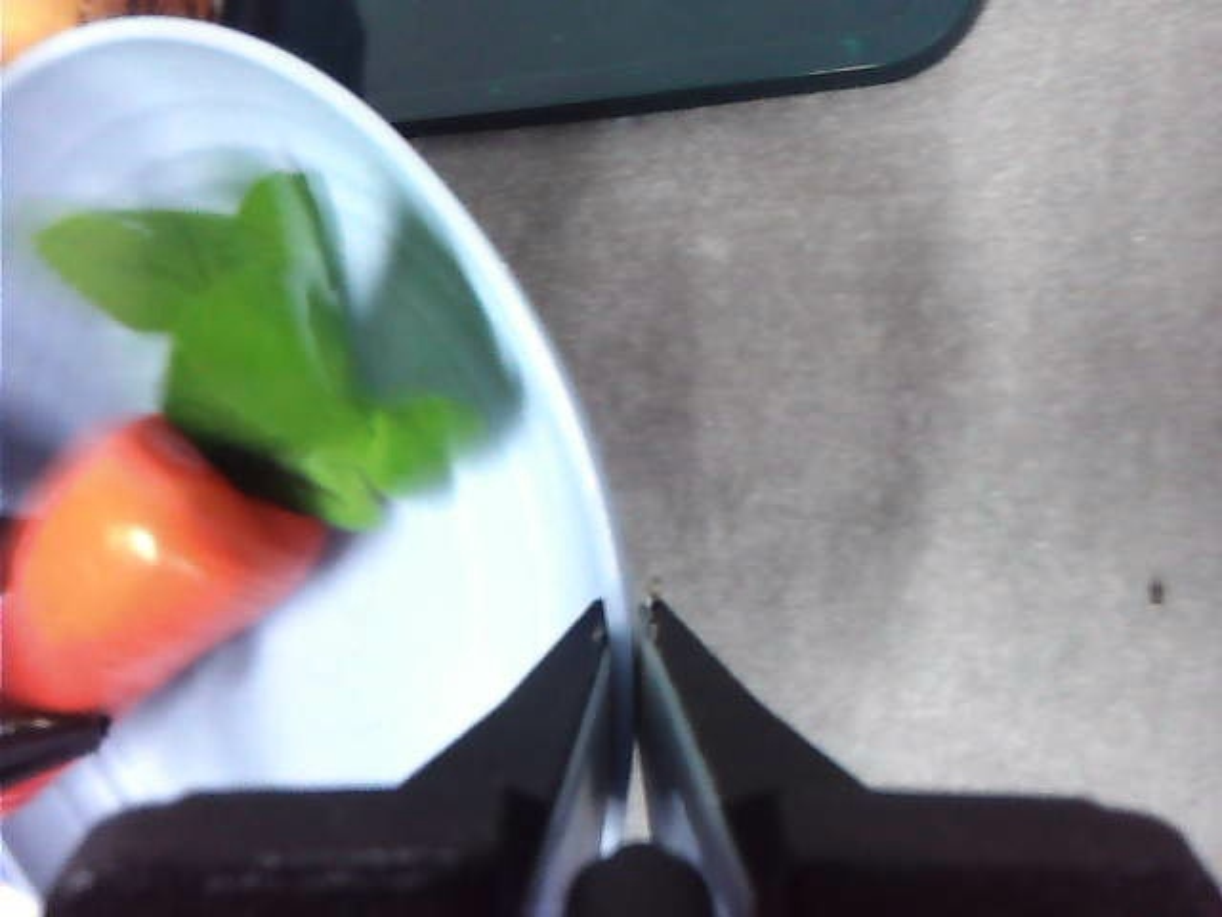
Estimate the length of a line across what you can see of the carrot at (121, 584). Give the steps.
Physical size ~ 4.6 cm
Edge pixels: (23, 519), (212, 645)
Apparent size = sqrt((212 - 23)**2 + (645 - 519)**2) = 227 px
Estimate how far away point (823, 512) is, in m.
0.221
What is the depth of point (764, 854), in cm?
6.3
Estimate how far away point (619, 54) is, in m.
0.256
